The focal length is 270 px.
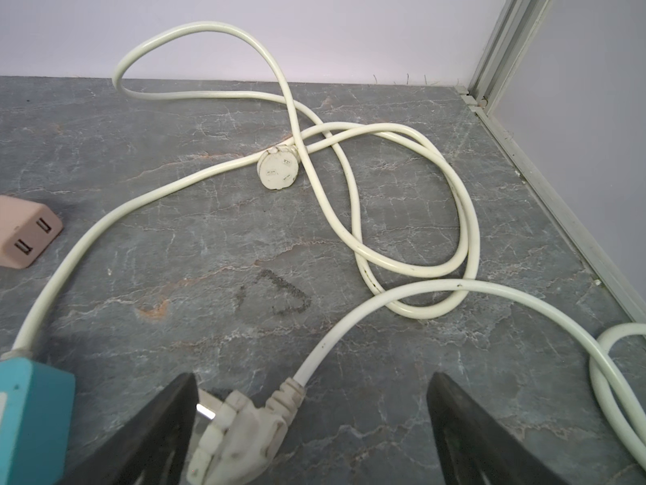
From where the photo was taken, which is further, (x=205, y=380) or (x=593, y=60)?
(x=593, y=60)

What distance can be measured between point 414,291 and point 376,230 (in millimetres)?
60

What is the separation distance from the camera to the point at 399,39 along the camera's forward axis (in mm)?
365

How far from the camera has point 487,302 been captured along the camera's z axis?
0.190 metres

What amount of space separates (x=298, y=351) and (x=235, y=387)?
0.125 feet

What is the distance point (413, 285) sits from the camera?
0.176 m

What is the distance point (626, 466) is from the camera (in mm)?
145

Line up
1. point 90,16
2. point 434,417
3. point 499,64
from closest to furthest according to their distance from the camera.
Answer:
point 434,417, point 90,16, point 499,64

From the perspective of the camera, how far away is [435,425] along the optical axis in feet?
0.319

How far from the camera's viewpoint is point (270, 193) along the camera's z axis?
236 millimetres

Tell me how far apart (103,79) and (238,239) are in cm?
32.3

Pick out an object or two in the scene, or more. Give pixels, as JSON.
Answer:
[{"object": "big cord plug", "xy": [239, 433]}]

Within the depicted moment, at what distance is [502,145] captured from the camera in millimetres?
313

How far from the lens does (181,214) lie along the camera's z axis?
0.216 m

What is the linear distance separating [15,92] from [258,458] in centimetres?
46.6

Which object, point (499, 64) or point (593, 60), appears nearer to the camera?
point (593, 60)

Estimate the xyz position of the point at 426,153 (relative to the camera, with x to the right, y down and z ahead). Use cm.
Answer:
(9.9, -8.1, 26.7)

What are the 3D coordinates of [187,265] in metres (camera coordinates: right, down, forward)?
(-0.097, 0.015, 0.190)
